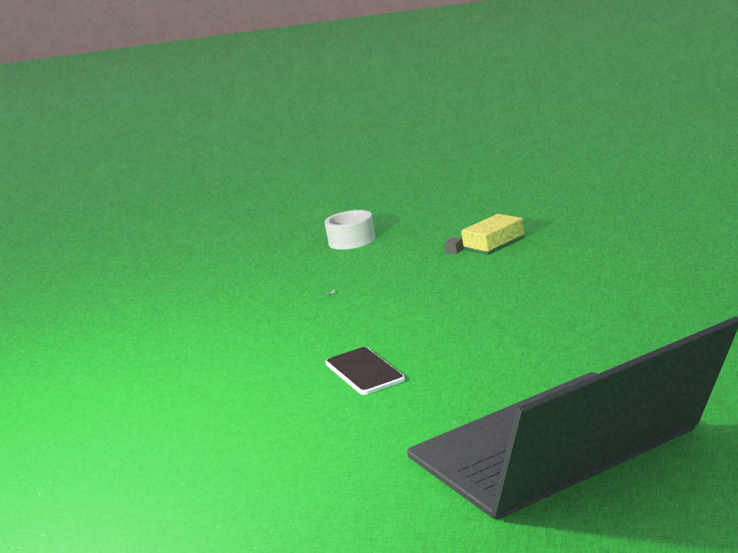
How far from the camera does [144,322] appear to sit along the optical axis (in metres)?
2.15

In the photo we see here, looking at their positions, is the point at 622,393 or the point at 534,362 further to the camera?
the point at 534,362

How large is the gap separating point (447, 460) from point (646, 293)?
57.1 cm

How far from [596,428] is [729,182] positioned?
44.93 inches

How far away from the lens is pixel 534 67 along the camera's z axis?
363.4 cm

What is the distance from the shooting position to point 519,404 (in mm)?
1600

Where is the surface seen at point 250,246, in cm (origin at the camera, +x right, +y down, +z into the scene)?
(-23.9, -6.2, 246.6)

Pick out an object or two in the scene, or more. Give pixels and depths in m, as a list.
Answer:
- block (453,246): 2.215 m

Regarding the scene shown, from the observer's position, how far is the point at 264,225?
2585mm

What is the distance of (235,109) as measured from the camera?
12.452 feet

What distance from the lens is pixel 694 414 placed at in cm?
146.0

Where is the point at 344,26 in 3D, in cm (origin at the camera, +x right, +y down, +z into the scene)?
(-10.4, -103.7, 503.6)

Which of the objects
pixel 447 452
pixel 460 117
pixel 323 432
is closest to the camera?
pixel 447 452

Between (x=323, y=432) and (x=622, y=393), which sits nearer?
(x=622, y=393)

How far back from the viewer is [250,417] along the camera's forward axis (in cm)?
172.5

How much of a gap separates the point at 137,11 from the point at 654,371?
4537 mm

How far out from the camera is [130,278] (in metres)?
2.40

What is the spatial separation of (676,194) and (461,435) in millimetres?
980
